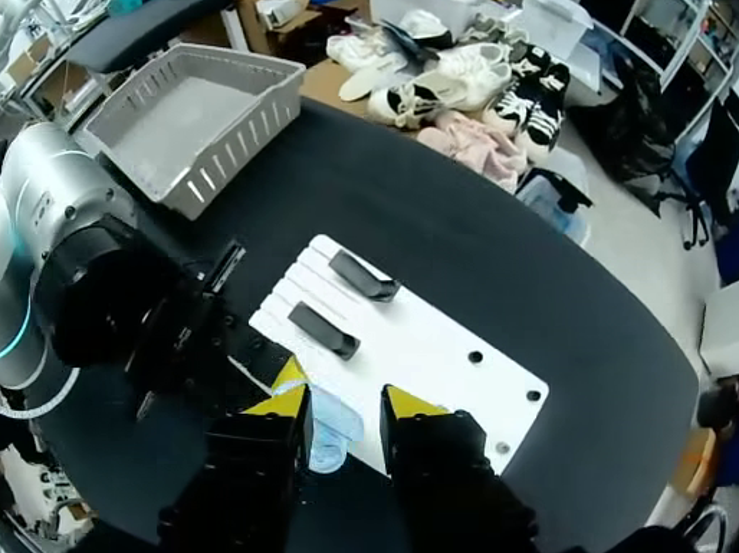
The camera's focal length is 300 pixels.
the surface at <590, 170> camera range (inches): 53
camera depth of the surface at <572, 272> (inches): 12
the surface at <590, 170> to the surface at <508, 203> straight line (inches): 62
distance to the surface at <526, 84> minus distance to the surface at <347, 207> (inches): 13
